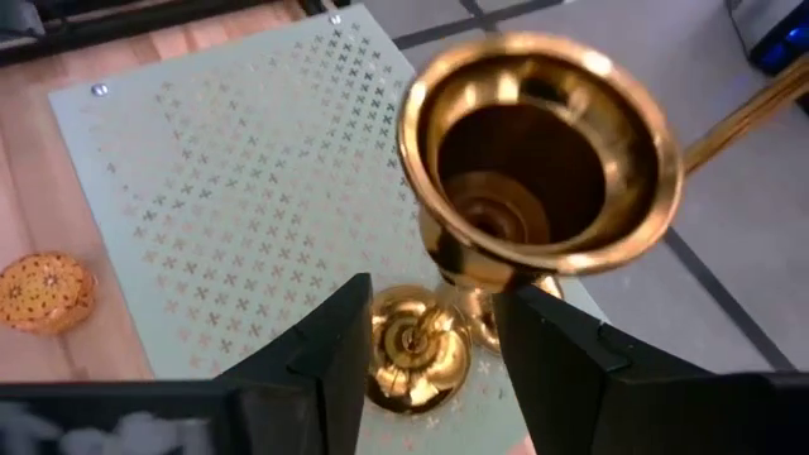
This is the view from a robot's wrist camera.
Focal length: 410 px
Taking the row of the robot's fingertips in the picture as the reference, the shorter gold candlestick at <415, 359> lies below it.
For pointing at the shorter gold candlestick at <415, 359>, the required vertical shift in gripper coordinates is down.
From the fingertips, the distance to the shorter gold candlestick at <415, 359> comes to 11 cm.
